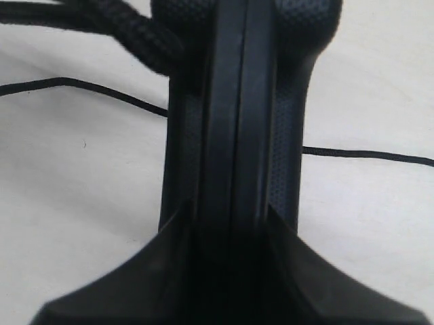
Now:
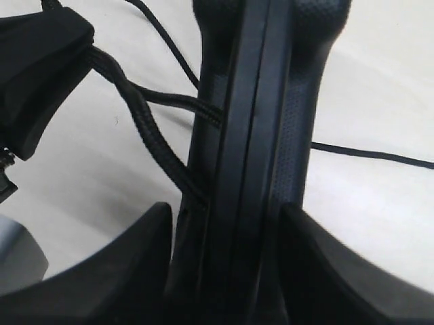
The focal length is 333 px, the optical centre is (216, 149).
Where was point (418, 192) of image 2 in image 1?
[414, 187]
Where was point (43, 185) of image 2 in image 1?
[10, 218]
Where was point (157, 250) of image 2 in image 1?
on the gripper
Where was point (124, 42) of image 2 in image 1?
[83, 54]
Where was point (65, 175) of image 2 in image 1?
[32, 205]
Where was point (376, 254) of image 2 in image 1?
[376, 258]
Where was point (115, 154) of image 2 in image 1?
[85, 177]
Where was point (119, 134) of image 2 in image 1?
[87, 155]
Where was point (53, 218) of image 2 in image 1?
[24, 253]
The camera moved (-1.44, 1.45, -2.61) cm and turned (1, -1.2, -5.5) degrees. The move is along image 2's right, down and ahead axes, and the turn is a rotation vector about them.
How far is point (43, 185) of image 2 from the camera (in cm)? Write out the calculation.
Same point in image 1: (10, 218)
Lens distortion: small
With the camera's turn undone = (10, 218) rotated by (-1, 1.2, 5.5) degrees = (13, 204)
Parallax in x = 13 - 43 = -30 px
Pixels from centre = 13 - 216 = -203 px
Depth = (focal length · move right - pixels from centre · move ahead) / parallax = (333 · (-1.44) - (-203) · (-2.61)) / (-30) = (-479.52 - 529.83) / (-30) = -1009.35 / (-30) = 33.6 cm
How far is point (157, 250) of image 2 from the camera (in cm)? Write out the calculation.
Same point in image 1: it moves with the camera, so can't triangulate
Estimated depth ≈ 9.6 cm
